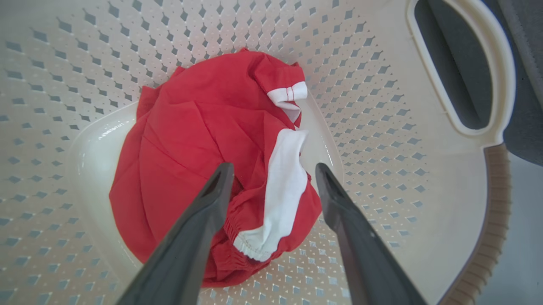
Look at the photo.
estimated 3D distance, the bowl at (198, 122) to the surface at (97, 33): no bowl visible
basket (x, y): (382, 84)
